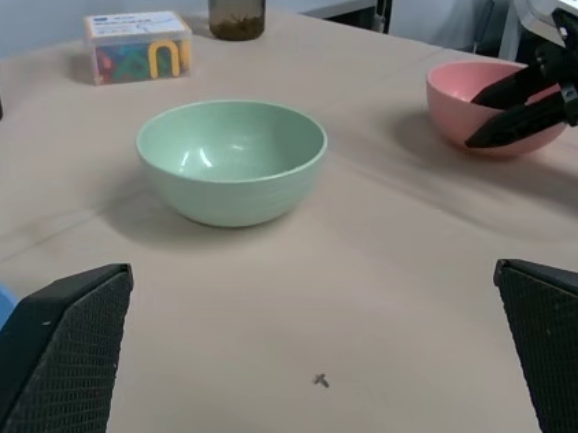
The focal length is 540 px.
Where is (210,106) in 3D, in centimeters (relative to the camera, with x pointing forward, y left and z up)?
(42.7, 6.2, 8.6)

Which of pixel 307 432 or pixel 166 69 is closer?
pixel 307 432

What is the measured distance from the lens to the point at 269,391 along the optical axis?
0.857 feet

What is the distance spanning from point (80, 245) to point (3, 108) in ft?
0.95

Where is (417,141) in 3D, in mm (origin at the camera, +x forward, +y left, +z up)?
(498, -115, 67)

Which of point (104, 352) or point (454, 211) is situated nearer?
point (104, 352)

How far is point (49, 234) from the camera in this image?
0.37 metres

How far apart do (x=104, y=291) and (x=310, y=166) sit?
0.870 ft

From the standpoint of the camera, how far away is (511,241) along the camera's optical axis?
37.0cm

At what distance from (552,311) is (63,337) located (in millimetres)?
72

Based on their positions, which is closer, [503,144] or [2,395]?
[2,395]

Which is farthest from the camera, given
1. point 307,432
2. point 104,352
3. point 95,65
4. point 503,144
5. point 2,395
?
point 95,65

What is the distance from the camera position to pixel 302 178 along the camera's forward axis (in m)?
0.35

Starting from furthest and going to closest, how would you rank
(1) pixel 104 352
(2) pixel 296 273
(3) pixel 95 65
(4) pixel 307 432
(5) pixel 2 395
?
(3) pixel 95 65 → (2) pixel 296 273 → (4) pixel 307 432 → (1) pixel 104 352 → (5) pixel 2 395

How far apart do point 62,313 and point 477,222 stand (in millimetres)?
356

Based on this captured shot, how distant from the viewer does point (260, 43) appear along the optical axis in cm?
77.3

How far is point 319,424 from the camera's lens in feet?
0.81

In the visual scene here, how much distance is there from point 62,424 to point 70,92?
595mm

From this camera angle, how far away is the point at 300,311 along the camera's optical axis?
12.14 inches

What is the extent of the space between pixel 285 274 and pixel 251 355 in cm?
6.8

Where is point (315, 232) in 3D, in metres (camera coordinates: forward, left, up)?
(0.373, -0.018, -0.011)

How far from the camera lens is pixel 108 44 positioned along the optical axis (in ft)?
1.97

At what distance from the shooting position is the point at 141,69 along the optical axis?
2.048 feet
